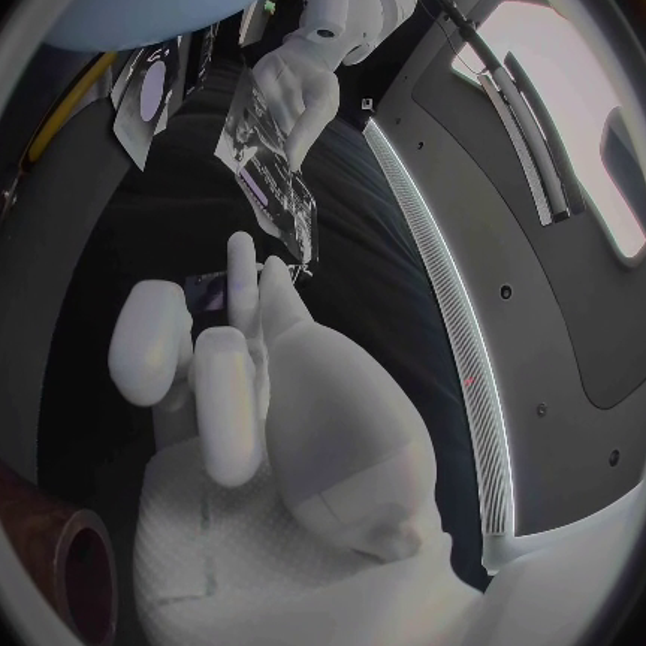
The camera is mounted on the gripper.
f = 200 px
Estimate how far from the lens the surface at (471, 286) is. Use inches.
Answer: 47.2 in from the camera.
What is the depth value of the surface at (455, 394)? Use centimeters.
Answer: The camera is 109.6 cm from the surface at (455, 394).
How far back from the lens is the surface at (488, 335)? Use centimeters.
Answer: Maybe 109.1 cm.
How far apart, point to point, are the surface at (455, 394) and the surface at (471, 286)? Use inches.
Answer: About 23.8 in, straight-line.
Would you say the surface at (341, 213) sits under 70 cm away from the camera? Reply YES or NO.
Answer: NO
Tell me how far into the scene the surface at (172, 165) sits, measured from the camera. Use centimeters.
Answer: Approximately 55.9 cm.
